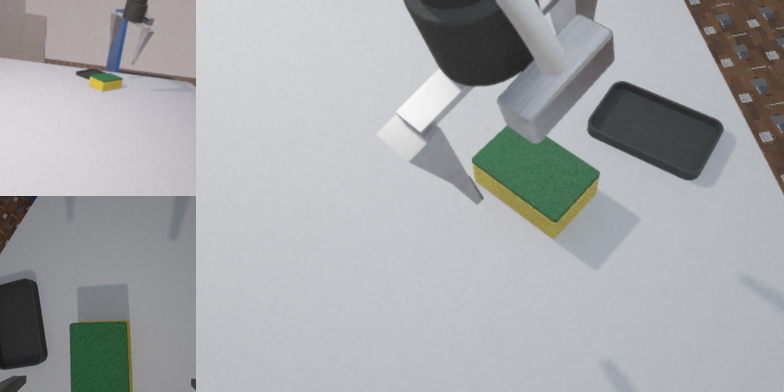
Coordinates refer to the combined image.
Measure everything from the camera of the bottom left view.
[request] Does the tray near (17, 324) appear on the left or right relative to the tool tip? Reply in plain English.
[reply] Relative to the gripper, the tray near (17, 324) is on the left.
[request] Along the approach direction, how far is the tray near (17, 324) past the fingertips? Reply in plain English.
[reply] Along where the gripper points, the separation between its tips and the tray near (17, 324) is 5.7 inches.
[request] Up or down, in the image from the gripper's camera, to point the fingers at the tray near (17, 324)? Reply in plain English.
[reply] In the gripper's camera frame, the direction toward the tray near (17, 324) is up.
